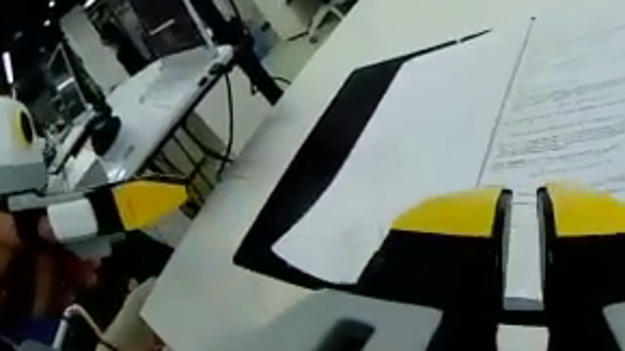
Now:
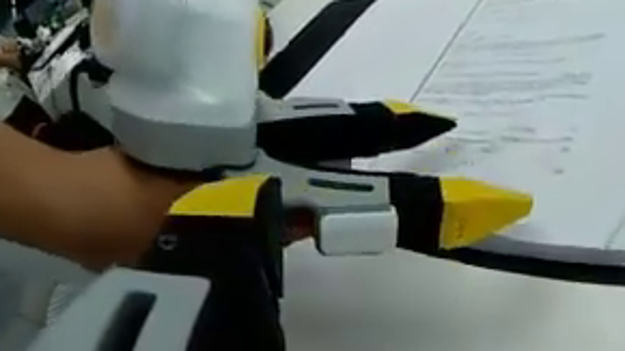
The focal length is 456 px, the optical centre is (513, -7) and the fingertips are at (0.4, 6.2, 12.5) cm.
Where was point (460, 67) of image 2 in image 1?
[526, 124]
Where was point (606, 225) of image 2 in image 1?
out of view
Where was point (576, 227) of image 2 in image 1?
out of view
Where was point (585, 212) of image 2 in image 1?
out of view
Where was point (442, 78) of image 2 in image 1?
[511, 138]
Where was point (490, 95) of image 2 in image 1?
[570, 149]
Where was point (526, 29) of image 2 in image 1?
[585, 71]
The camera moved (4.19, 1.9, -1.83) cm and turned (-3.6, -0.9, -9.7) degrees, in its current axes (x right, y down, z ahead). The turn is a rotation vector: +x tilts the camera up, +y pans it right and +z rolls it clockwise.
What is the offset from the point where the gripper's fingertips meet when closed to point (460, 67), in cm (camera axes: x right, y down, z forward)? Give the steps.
Same point in image 1: (526, 124)
Lens distortion: small
With the camera's turn undone = (526, 124) rotated by (3.6, 0.9, 9.7) degrees = (513, 95)
Parallax in x = 513 - 460 = 53 px
Pixels from centre = 513 - 513 = 0 px
Depth = (focal length × move right - pixels from centre × move ahead) / parallax = (456 × 4.19 - 0 × (-1.83)) / 53 = (1910.64 - 0) / 53 = 1910.64 / 53 = 36.0 cm
Right of the camera ≈ -4.3 cm
Down from the camera ≈ 6.0 cm
Offset = (right, down, depth) - fingertips = (-4.3, 6.0, 36.0) - (0.4, 6.2, 12.5) = (-4.7, -0.2, 23.5) cm
Between the fingers? no
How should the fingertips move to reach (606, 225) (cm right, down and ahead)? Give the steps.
Same point in image 1: out of view, so can't triangulate
Estimated depth ≈ 19.6 cm
Right of the camera ≈ 4.5 cm
Down from the camera ≈ 11.1 cm
Offset = (right, down, depth) - fingertips = (4.5, 11.1, 19.6) - (0.4, 6.2, 12.5) = (4.1, 4.9, 7.1) cm
Between the fingers? no
